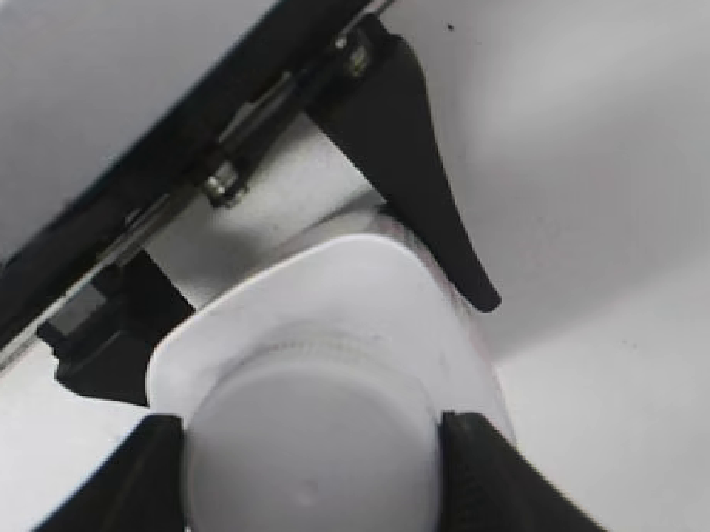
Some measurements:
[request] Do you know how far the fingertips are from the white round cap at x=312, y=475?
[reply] 0.016 m
